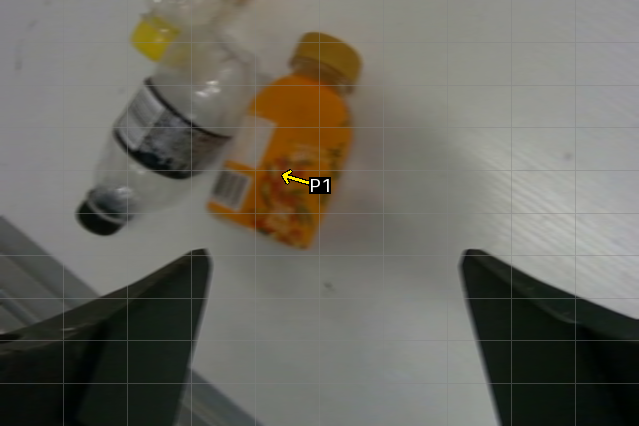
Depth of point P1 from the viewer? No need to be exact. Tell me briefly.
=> Somewhere near 22 centimetres.
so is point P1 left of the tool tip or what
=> yep
